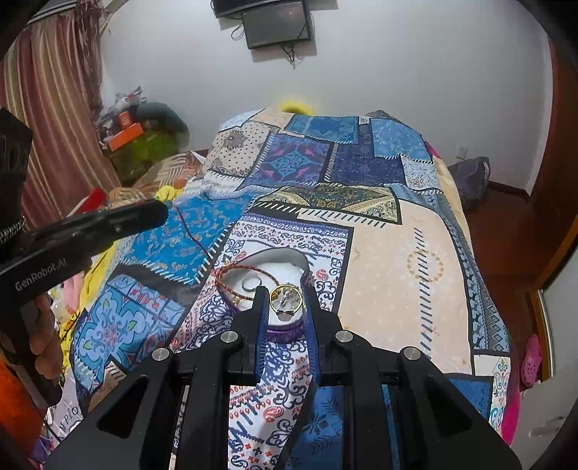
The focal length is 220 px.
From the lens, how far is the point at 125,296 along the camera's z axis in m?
0.25

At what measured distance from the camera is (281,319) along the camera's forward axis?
0.616 feet

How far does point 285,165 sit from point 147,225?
0.51 metres

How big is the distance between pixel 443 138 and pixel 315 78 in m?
0.95

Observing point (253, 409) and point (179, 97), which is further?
point (179, 97)

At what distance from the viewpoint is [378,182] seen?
0.48 metres

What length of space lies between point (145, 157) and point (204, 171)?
111.3cm

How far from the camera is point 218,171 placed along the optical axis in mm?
588

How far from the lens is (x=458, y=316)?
0.602ft

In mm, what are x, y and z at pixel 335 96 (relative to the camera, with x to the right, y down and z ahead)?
(342, -901, 1179)

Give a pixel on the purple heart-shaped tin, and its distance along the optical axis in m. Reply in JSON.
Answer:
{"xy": [285, 331], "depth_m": 0.187}

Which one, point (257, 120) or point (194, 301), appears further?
point (257, 120)

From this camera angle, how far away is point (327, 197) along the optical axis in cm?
36.6

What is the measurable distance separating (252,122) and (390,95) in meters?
0.99

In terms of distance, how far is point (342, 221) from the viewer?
31.8 centimetres

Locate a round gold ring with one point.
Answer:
[285,299]

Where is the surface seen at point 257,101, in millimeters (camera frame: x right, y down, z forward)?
(-168, -947, 1324)

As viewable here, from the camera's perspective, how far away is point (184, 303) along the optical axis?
255mm

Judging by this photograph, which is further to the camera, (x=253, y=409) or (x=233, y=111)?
(x=233, y=111)
